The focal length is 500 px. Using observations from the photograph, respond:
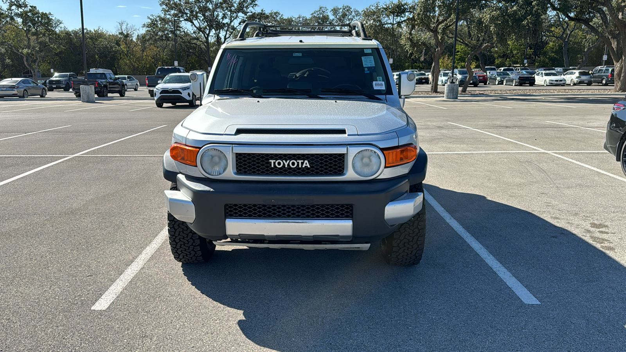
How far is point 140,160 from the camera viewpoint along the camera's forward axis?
9.10m

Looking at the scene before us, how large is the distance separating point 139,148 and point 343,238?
8.22m

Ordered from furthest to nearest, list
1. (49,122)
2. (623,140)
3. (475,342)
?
(49,122), (623,140), (475,342)

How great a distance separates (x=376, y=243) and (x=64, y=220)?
3578 millimetres

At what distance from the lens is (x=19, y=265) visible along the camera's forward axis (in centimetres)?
423

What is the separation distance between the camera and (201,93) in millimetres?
5105

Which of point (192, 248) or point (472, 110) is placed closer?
point (192, 248)

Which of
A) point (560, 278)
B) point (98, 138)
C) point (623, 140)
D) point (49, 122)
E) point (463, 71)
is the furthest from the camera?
point (463, 71)

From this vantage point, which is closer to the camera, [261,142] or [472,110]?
[261,142]

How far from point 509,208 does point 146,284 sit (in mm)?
4197

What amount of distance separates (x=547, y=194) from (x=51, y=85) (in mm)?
51461

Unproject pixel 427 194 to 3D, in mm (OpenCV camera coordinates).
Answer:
(1492, 248, 6523)

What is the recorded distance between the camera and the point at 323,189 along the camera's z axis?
10.9 feet

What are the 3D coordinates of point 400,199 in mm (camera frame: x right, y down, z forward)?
(603, 161, 3439)

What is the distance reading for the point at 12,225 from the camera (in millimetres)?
5309

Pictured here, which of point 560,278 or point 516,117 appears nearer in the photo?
point 560,278

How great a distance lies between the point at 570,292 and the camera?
3.70m

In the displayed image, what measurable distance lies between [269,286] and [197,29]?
62345 millimetres

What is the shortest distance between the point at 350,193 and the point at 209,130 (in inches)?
42.5

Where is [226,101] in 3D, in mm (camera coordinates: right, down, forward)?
(-744, -642, 4297)

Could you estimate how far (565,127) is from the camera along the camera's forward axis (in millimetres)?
13836

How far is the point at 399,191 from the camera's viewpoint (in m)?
3.44

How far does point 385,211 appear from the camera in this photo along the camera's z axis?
3.36 m
